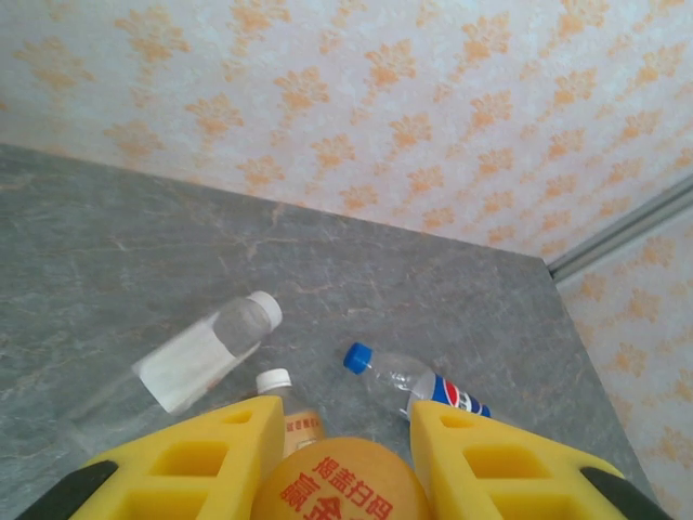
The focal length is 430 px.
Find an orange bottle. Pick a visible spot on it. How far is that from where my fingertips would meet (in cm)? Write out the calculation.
Where the fingertips would meet: at (346, 418), depth ≈ 9.4 cm
Orange bottle: at (341, 493), depth ≈ 7.0 cm
Ahead = object depth - fingertip depth = 7.0 - 9.4 = -2.4 cm
Right of the fingertips ≈ -0.1 cm
Down from the fingertips ≈ 0.4 cm
Straight-line distance = sqrt(ahead^2 + right^2 + down^2) = sqrt((-2.4)^2 + (-0.1)^2 + 0.4^2) = 2.4 cm
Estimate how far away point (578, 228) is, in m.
0.749
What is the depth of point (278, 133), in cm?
47.8
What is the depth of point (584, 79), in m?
0.478
